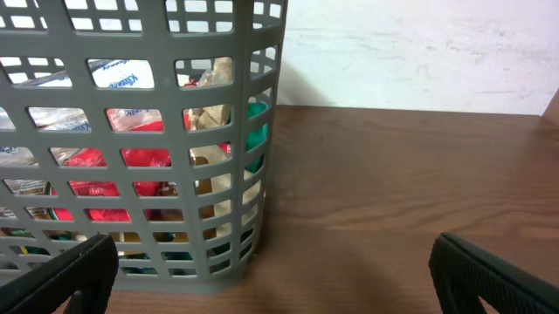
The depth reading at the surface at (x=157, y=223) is 0.179 metres.
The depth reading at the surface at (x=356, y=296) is 0.261 metres.
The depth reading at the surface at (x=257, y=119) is 0.161 metres.
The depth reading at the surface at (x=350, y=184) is 0.398 metres.
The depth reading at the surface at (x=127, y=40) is 0.110 metres.
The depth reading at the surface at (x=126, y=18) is 0.345 metres.
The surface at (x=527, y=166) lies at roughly 0.447 metres from the camera.
